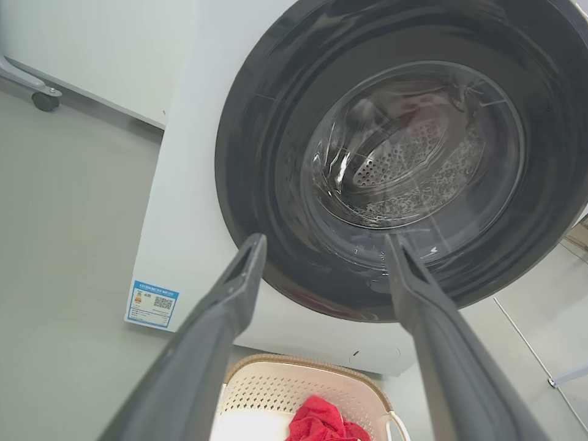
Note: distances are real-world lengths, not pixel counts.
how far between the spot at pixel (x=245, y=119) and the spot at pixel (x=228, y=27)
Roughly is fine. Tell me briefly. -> Just about 3 in.
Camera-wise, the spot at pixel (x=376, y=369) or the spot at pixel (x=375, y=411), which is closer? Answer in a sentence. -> The spot at pixel (x=375, y=411) is nearer the lens.
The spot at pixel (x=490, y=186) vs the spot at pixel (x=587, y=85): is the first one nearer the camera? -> no
